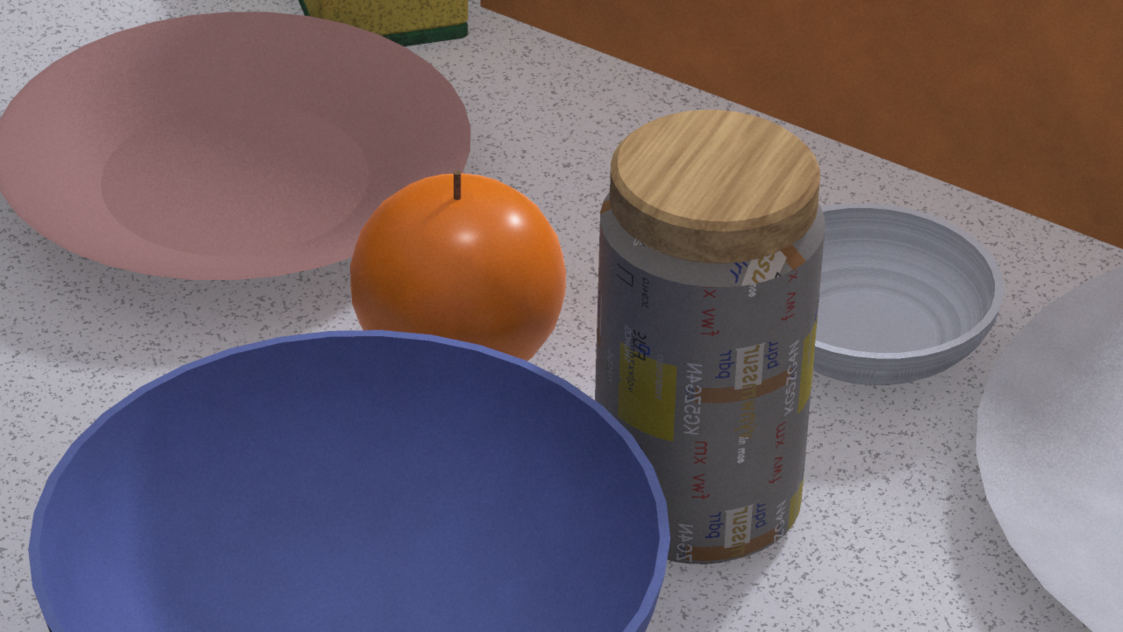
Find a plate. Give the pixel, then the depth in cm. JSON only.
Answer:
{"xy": [225, 143], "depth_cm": 110.2}

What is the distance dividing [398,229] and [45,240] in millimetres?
163

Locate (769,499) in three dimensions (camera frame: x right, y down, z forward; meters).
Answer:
(0.064, 0.057, 0.912)

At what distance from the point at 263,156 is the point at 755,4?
0.192 m

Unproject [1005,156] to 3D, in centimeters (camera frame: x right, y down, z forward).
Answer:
(16.2, -5.8, 107.4)

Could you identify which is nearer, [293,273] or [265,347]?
[265,347]

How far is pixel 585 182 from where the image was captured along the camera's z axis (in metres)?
1.093

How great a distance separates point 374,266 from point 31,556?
0.183 m

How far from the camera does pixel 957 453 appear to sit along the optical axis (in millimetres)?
972

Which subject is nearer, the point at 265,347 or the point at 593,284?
the point at 265,347

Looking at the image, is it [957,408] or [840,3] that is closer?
[957,408]

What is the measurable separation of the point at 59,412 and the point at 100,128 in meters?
0.157

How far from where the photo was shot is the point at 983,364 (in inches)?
39.76

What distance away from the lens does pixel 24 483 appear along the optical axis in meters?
0.953

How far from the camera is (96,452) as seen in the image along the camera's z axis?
87.3 centimetres

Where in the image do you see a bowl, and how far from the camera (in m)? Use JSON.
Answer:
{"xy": [900, 295], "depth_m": 1.033}

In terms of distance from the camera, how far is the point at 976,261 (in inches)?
40.06

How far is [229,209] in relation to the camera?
42.06 inches

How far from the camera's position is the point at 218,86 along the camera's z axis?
3.695 feet
